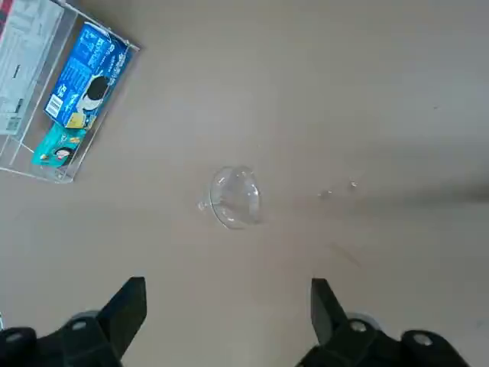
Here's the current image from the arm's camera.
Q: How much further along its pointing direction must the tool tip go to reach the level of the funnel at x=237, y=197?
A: approx. 413 mm
